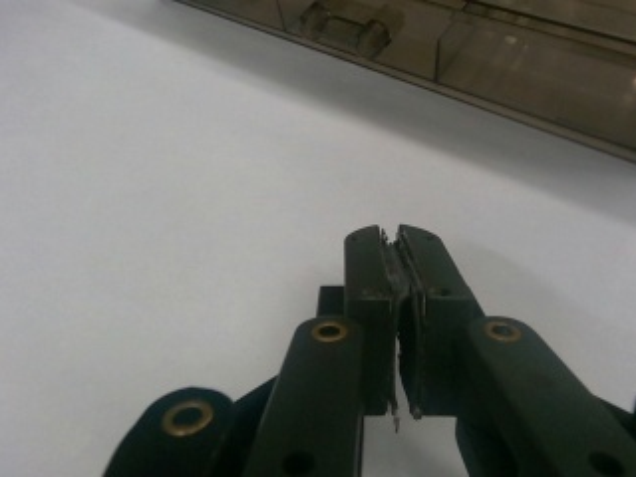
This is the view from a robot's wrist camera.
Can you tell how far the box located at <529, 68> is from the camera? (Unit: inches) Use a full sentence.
Seen from the camera, the box located at <529, 68> lies at a depth of 5.1 inches.

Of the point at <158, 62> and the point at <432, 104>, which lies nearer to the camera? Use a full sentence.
Between the point at <158, 62> and the point at <432, 104>, the one that comes first in depth is the point at <432, 104>.

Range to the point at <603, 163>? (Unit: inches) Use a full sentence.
The camera sees the point at <603, 163> at a depth of 5.2 inches.

